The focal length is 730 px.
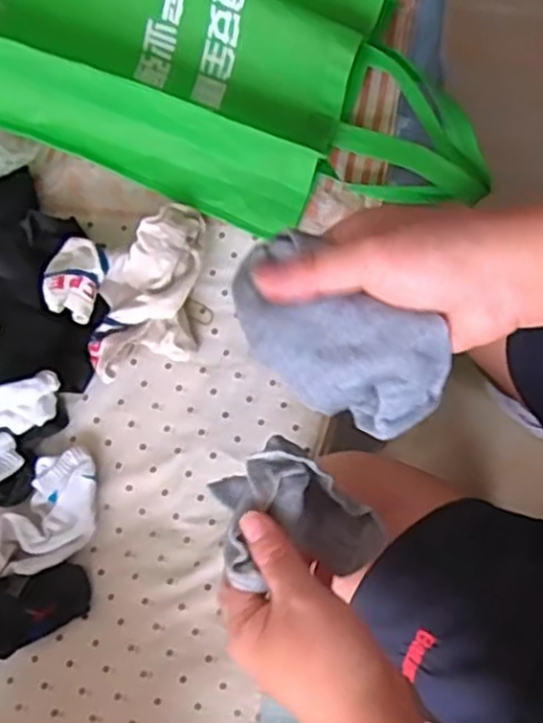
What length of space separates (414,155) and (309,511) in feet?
1.205

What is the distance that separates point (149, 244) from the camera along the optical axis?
0.656m

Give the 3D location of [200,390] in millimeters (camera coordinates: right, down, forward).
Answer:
(-60, 27, 649)

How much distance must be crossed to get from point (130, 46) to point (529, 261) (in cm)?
49.1

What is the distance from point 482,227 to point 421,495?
8.24 inches

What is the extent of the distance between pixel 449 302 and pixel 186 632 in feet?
1.200

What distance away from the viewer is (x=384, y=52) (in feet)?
2.245

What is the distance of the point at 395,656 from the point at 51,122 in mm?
545

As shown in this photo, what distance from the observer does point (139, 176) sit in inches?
27.67

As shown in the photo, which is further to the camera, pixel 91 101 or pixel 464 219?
pixel 91 101

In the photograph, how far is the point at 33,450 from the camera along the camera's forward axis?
648 millimetres

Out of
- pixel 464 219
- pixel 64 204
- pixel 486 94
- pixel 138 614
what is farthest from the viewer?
pixel 486 94

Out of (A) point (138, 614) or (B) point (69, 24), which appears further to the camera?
(B) point (69, 24)

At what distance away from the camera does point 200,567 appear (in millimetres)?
598

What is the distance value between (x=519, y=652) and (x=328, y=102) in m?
0.500

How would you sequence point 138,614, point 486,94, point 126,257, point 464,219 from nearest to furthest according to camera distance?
point 464,219, point 138,614, point 126,257, point 486,94

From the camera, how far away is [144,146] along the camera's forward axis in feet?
2.277

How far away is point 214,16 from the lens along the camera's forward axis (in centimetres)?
68.1

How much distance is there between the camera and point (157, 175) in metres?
0.698

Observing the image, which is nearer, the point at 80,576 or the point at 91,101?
the point at 80,576

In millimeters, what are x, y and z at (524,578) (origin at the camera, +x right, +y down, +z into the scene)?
(162, 140, 440)

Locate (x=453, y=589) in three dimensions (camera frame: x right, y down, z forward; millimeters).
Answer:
(117, 147, 448)

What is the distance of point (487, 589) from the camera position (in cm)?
44.3
